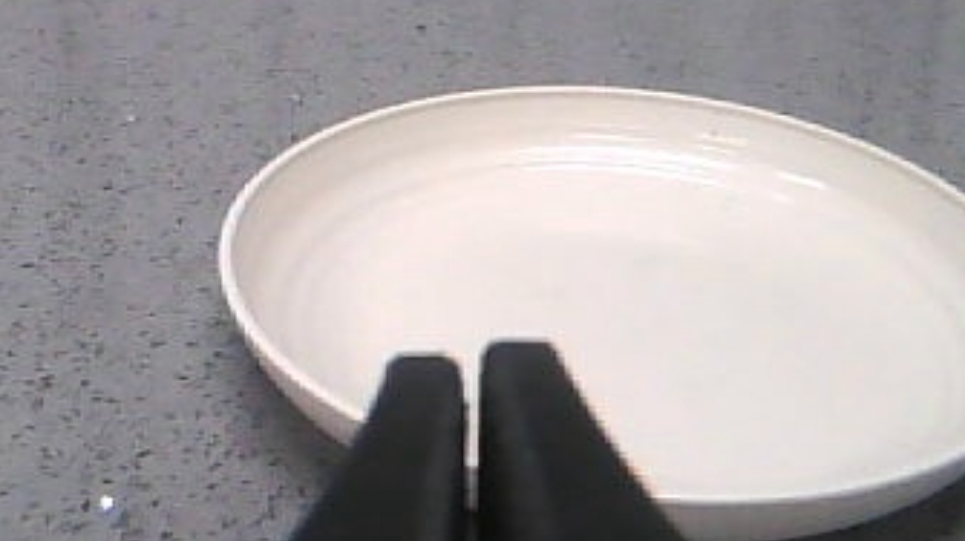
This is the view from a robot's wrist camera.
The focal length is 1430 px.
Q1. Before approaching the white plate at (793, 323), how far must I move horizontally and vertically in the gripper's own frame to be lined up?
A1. 8.5cm right; 11.5cm down

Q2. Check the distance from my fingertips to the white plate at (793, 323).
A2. 25.3cm

